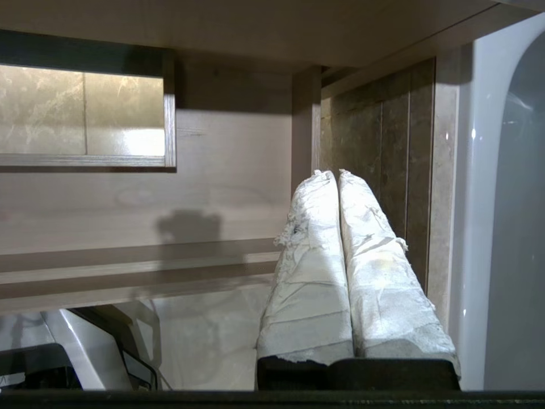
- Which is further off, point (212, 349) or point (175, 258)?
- Point (212, 349), it's more distant.
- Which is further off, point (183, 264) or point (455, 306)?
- Point (183, 264), it's more distant.
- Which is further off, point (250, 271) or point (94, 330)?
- Point (94, 330), it's more distant.
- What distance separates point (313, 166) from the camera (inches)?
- Looks like 27.8 inches.
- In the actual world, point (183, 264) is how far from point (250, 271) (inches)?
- 4.8 inches or so.
